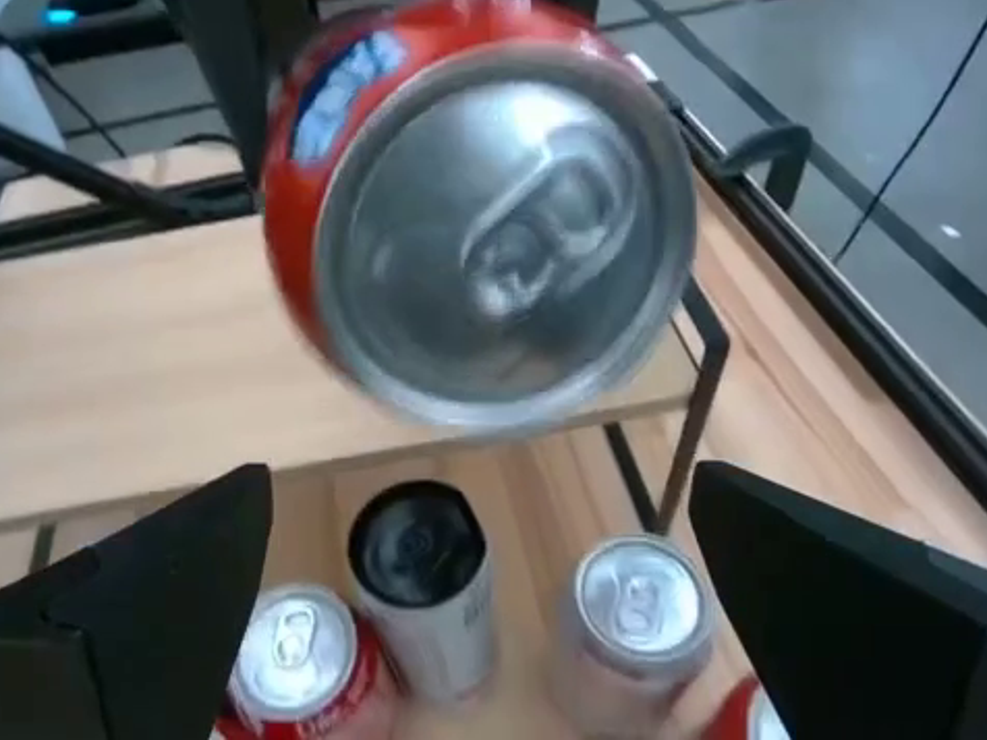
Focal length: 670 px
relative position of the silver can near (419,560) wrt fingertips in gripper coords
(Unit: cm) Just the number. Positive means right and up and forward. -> (-1.2, -10.5, +12.2)
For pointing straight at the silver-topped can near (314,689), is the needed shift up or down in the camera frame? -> down
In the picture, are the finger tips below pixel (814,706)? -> no
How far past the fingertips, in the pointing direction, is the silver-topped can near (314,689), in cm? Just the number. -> 10.6
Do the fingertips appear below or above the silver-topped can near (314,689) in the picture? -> above
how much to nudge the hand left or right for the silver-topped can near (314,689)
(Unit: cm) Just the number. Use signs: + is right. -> -5.4
